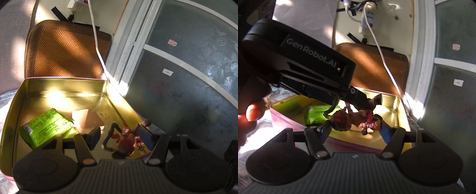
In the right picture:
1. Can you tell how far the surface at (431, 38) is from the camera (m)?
Somewhere near 0.329 m.
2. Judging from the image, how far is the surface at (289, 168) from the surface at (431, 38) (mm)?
It comes to 526 mm.
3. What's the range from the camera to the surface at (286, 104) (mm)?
About 262 mm from the camera.
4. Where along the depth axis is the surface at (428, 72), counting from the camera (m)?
Somewhere near 0.368 m.
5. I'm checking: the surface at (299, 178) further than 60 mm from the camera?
nope
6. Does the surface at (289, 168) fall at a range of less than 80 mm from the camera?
yep
